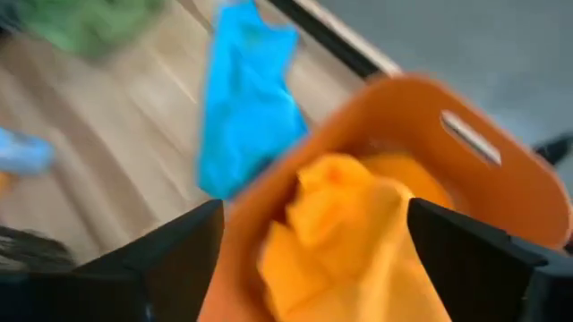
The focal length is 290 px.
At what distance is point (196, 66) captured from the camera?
0.43 meters

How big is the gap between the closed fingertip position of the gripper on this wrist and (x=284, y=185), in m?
0.17

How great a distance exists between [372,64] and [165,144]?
29.8 centimetres

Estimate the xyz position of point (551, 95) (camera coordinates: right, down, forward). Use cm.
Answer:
(101.2, -26.1, 111.9)

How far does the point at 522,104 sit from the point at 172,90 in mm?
1292

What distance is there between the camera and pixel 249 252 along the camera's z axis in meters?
0.32

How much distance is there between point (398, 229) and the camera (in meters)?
0.21

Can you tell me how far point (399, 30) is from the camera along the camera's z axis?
128.7 centimetres

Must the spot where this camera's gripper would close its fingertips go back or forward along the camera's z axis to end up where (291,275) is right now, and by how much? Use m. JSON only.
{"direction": "forward", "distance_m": 0.154}

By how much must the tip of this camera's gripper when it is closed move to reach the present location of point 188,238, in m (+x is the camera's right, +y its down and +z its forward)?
(-0.038, 0.002, -0.032)

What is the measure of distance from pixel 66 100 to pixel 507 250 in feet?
1.86

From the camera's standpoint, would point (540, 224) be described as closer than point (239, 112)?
Yes

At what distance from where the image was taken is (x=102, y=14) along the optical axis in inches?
15.99

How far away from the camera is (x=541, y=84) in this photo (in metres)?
1.13

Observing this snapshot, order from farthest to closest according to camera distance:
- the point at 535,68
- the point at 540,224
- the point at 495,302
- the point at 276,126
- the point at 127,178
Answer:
the point at 535,68, the point at 127,178, the point at 276,126, the point at 540,224, the point at 495,302

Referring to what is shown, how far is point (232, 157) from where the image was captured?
0.34m

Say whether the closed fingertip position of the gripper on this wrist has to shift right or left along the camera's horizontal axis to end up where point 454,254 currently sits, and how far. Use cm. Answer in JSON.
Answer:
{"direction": "right", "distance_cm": 3.5}

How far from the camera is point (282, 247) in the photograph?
0.897 ft

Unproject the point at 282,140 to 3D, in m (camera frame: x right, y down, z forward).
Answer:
(-0.011, -0.025, 0.346)

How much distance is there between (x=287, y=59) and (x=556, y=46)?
4.465ft

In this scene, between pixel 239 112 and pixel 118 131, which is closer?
pixel 239 112

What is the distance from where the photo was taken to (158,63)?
43.9 centimetres

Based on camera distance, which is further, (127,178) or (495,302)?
(127,178)

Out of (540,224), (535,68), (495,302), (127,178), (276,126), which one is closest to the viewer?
(495,302)

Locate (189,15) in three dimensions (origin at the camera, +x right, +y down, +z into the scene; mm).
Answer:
(-161, -230, 453)

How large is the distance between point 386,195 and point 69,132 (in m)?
0.46

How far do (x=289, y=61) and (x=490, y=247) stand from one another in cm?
37.0
